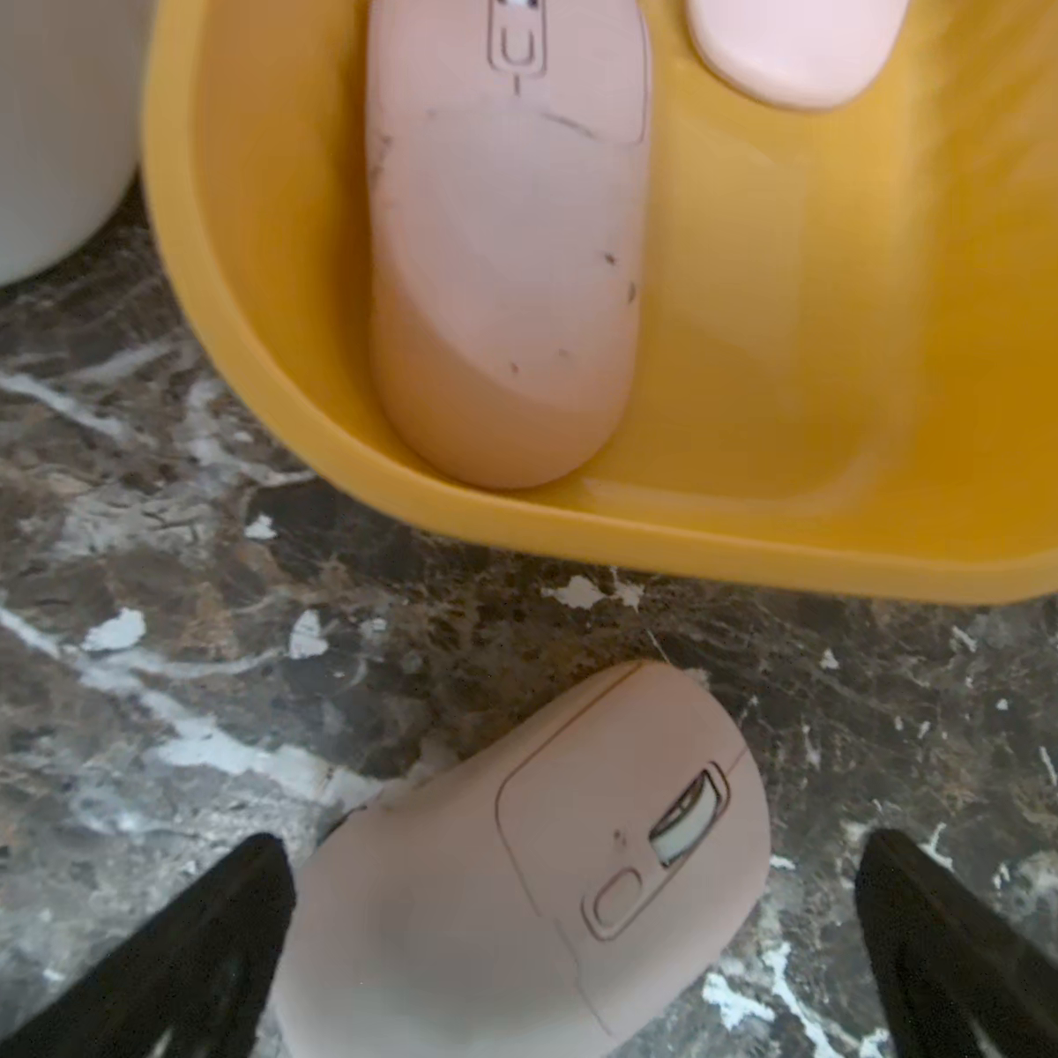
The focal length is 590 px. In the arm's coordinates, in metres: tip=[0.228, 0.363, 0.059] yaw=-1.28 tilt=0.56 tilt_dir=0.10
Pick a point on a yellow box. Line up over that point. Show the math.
Yellow box: at (940, 284)
Spot straight below the gripper: (573, 848)
Error right in the picture ≈ 0.101 m
Error up in the picture ≈ 0.116 m
Picture right, in the arm's axes = (cos(yaw), sin(yaw)) = (cos(-1.28), sin(-1.28)) = (0.287, -0.958)
Picture up, in the arm's axes = (-sin(yaw), cos(yaw)) = (0.958, 0.287)
Move = error right * picture right + error up * picture up = 0.101 * (0.287, -0.958) + 0.116 * (0.958, 0.287) = (0.140, -0.063) m
Goal = tip + move = (0.228, 0.363) + (0.140, -0.063) = (0.368, 0.300) m
Length of the move = sqrt(0.140^2 + (-0.063)^2) = 0.154 m
Already lined up (within 0.02 m)? 0.154 >= 0.02, so no
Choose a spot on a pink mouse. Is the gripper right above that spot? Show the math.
Pink mouse: at (799, 53)
Spot straight below the gripper: (573, 848)
Error right in the picture ≈ 0.059 m
Error up in the picture ≈ 0.164 m
Picture right, in the arm's axes = (cos(yaw), sin(yaw)) = (cos(-1.28), sin(-1.28)) = (0.287, -0.958)
Picture up, in the arm's axes = (-sin(yaw), cos(yaw)) = (0.958, 0.287)
Move = error right * picture right + error up * picture up = 0.059 * (0.287, -0.958) + 0.164 * (0.958, 0.287) = (0.174, -0.009) m
Goal = tip + move = (0.228, 0.363) + (0.174, -0.009) = (0.402, 0.354) m
Length of the move = sqrt(0.174^2 + (-0.009)^2) = 0.174 m
Lined up (within 0.02 m)? 0.174 >= 0.02, so no
